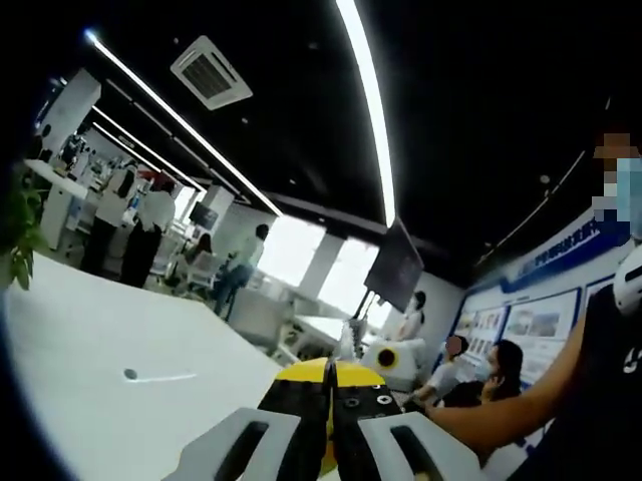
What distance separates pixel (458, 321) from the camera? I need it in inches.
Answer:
134.4in
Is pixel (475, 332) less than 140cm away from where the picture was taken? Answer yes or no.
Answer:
No
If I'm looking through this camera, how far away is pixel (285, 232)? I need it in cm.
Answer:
537.2cm
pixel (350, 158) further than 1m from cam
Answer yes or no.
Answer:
Yes
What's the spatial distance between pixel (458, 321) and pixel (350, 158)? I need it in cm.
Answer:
343.1cm
